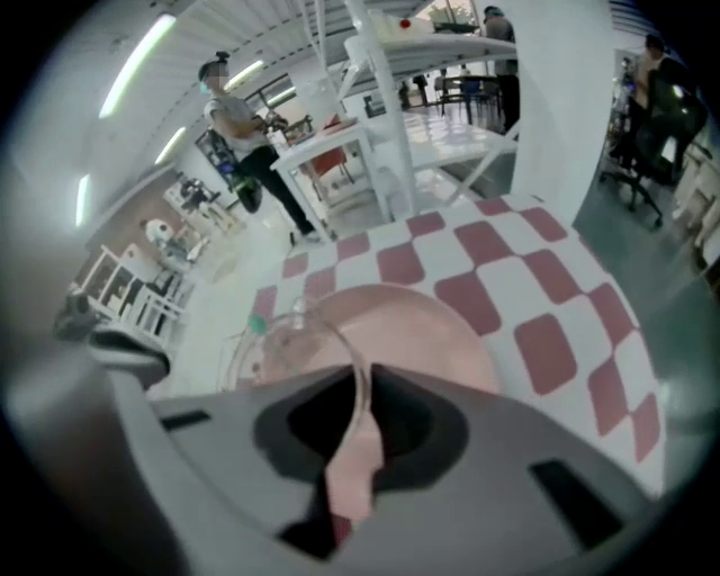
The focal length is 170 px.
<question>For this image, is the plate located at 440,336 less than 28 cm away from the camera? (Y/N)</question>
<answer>Y</answer>
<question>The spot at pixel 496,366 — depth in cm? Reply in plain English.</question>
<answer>14.0 cm or so.</answer>
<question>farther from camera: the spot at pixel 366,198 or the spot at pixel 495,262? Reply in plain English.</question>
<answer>The spot at pixel 366,198, it's more distant.</answer>
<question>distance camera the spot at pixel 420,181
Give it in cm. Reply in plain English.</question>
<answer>That's 123.5 cm.</answer>
